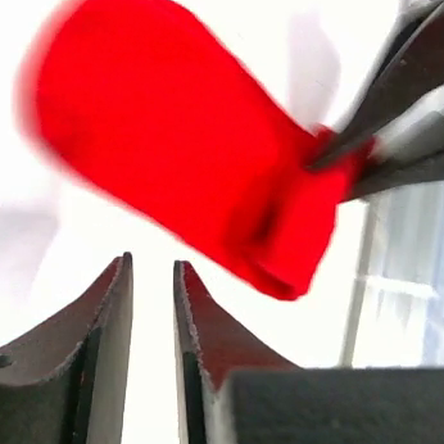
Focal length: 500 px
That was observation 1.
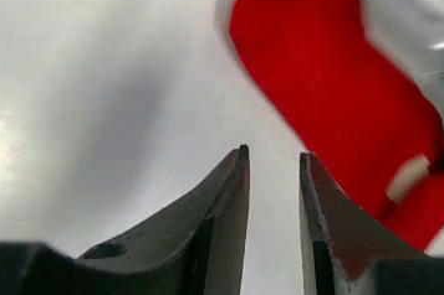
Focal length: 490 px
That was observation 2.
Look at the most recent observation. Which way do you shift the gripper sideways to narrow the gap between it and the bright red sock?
Right
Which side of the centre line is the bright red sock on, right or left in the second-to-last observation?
Left
